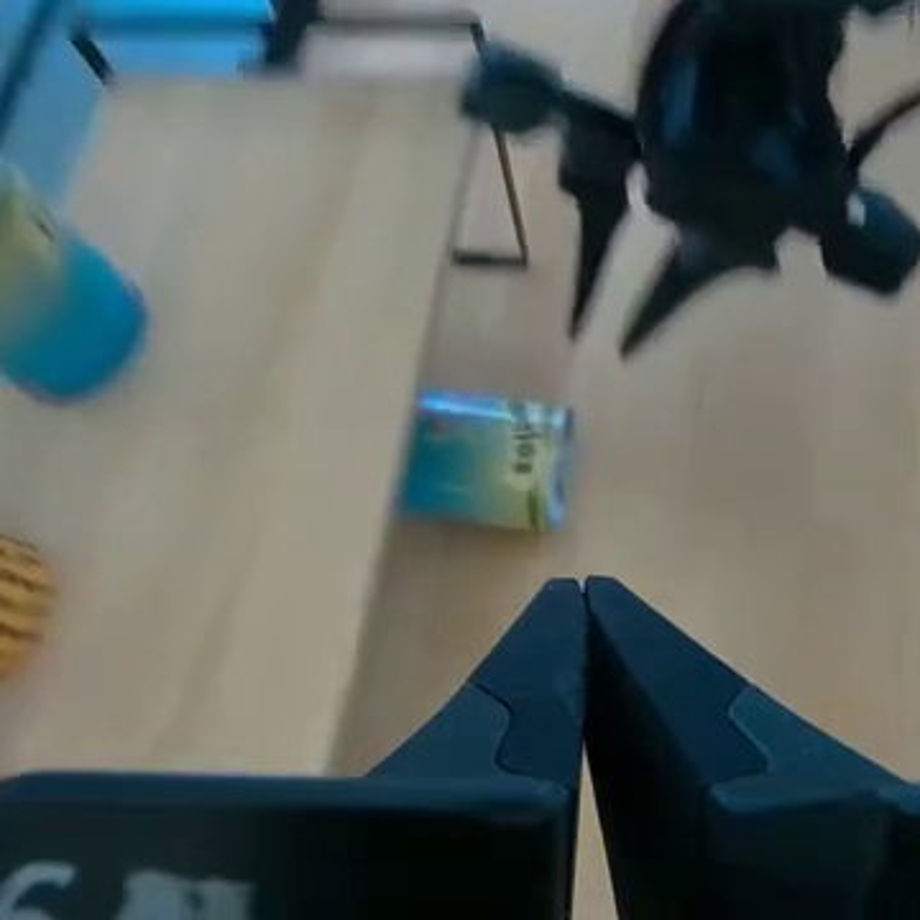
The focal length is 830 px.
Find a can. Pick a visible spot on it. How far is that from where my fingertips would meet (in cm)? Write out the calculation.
Where the fingertips would meet: at (574, 613), depth: about 11.0 cm
Can: at (494, 445), depth: about 41.0 cm
Forward = object depth - fingertip depth = 41.0 - 11.0 = 30.0 cm
Right of the fingertips: about -1.2 cm
Down from the fingertips: about -3.0 cm
Distance = sqrt(forward^2 + right^2 + down^2) = sqrt(30.0^2 + (-1.2)^2 + (-3.0)^2) = 30.2 cm
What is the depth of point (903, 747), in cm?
39.0
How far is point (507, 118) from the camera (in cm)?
30.0
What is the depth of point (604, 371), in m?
0.482
